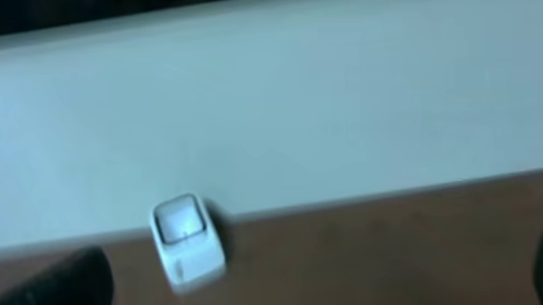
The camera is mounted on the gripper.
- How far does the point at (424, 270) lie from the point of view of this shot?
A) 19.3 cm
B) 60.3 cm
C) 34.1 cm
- B
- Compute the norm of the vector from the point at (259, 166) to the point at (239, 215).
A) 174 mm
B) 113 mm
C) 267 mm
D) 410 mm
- B
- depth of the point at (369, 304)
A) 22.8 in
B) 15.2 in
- A
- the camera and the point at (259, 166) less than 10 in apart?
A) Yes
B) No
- B
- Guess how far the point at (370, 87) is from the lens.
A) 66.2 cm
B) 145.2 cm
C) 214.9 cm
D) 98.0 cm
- A
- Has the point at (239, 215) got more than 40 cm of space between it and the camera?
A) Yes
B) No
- A
